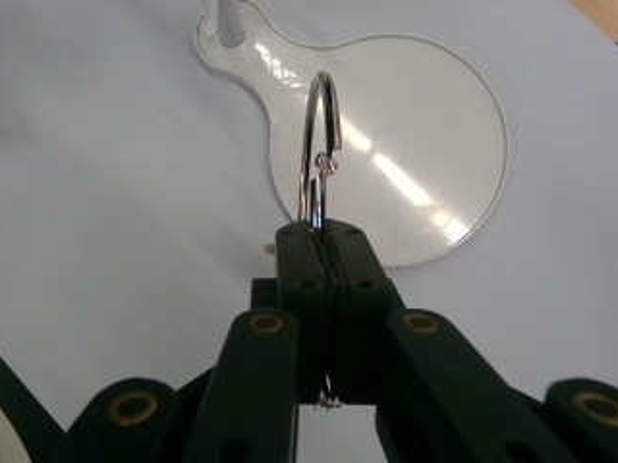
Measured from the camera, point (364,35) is 32.0 cm away.
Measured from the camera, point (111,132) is 32.6 cm away.
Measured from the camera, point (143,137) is 32.5 cm away.
